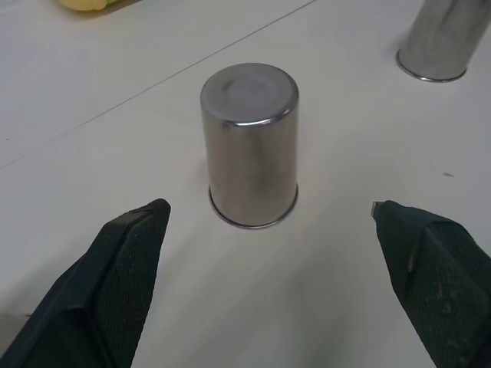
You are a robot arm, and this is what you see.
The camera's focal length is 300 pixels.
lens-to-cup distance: 14.1 centimetres
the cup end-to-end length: 9.8 centimetres
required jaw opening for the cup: 4.8 centimetres
